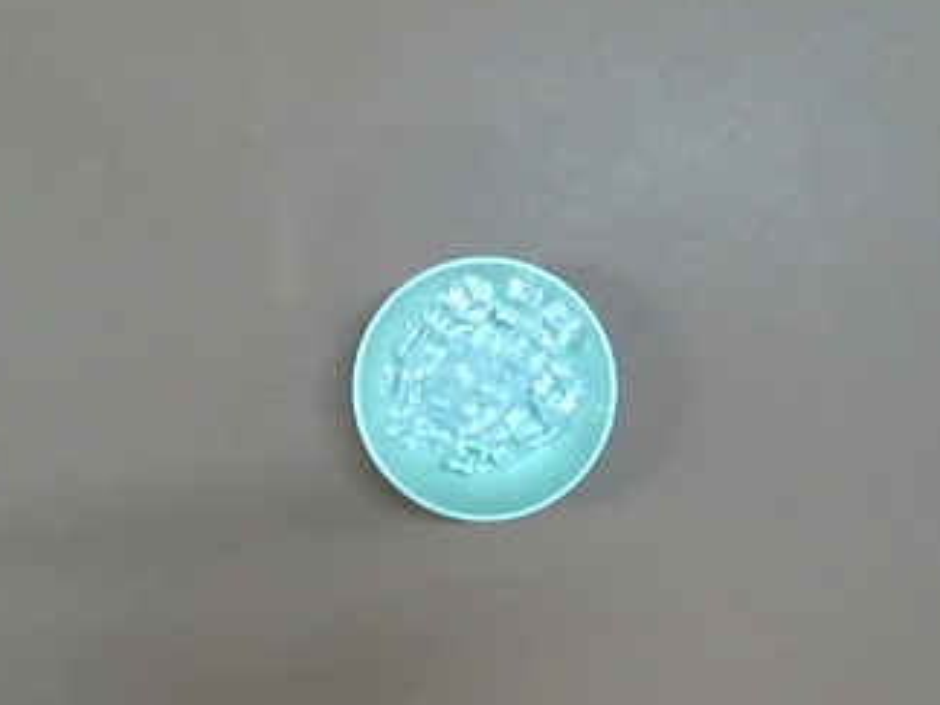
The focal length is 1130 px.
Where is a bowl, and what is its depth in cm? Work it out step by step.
Position in the image: (488, 390)
Opposite edges: (352, 388), (616, 388)
Span in pixels = 616 - 352 = 264 px
Actual span: about 13.6 cm
Depth = focal length * actual span / span in pixels = 1130 * 13.6 / 264 = 58.2 cm
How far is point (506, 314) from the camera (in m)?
0.588
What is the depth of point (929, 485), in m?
0.632
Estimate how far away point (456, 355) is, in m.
0.596
